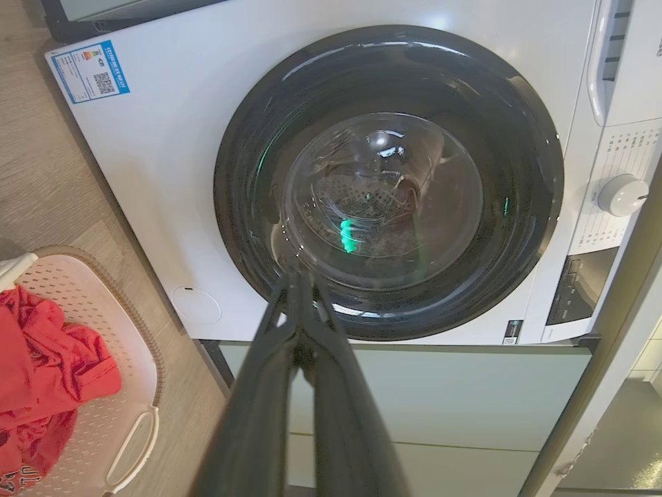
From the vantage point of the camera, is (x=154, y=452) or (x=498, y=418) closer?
(x=154, y=452)

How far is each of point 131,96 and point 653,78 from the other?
64.9 cm

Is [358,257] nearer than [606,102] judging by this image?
No

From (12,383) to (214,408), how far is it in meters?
0.635

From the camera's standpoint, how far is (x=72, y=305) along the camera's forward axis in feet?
1.419

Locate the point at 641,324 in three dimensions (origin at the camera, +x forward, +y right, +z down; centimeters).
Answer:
(55.6, 49.9, 12.3)

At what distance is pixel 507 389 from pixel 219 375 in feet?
2.378

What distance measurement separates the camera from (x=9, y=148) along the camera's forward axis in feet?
1.377

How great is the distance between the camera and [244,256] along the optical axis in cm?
55.1

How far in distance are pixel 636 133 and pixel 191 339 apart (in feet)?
2.958

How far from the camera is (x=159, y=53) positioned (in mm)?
418

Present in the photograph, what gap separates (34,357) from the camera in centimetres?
39.1

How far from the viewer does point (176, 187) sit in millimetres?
535

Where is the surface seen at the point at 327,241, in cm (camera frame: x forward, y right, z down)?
(57.5, -0.6, -1.1)

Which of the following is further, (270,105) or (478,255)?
(478,255)

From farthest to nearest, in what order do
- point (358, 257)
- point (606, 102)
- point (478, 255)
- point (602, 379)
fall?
point (602, 379) > point (358, 257) > point (478, 255) > point (606, 102)

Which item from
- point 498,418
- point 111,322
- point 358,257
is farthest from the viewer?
point 498,418

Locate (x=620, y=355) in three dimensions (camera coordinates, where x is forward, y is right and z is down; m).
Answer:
(0.606, 0.506, 0.186)

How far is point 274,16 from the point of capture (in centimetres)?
37.7

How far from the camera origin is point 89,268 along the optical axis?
385mm

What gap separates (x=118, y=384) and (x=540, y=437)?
924mm

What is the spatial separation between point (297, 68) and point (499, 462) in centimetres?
107.2

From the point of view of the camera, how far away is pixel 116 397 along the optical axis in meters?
0.478
